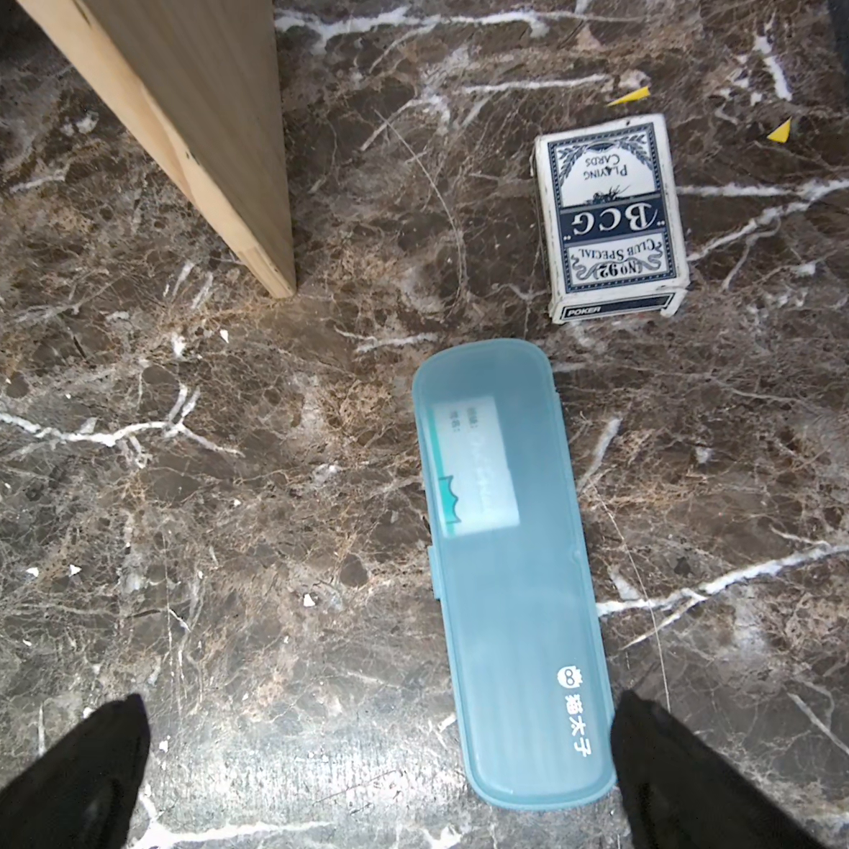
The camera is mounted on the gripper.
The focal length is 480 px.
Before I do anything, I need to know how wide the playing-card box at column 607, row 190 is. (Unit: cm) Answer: roughly 6.7 cm
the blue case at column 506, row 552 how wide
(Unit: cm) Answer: roughly 7.7 cm
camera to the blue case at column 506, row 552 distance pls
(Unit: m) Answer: roughly 0.247 m
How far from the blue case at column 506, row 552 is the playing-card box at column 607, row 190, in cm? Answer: roughly 18.5 cm
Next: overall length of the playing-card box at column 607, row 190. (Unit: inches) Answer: roughly 3.7 in
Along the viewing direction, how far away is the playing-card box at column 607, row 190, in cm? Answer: roughly 25.5 cm
